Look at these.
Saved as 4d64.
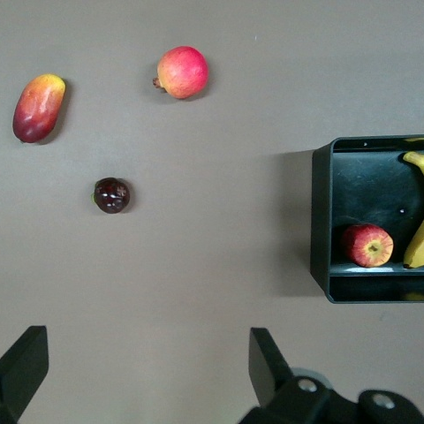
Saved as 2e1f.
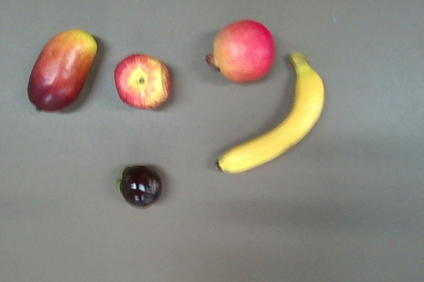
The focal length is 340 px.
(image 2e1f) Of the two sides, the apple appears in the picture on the left.
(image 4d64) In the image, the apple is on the right.
